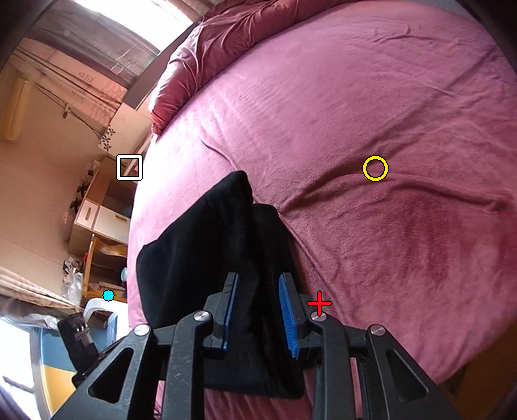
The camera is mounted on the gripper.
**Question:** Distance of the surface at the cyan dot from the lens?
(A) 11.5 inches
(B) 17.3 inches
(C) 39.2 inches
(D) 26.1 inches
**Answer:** C

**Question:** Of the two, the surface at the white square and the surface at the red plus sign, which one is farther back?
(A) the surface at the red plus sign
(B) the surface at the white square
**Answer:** B

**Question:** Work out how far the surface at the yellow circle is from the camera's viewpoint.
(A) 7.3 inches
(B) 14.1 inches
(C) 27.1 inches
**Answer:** A

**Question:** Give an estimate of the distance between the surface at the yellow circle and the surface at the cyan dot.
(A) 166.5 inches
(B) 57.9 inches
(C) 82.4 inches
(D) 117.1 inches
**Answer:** B

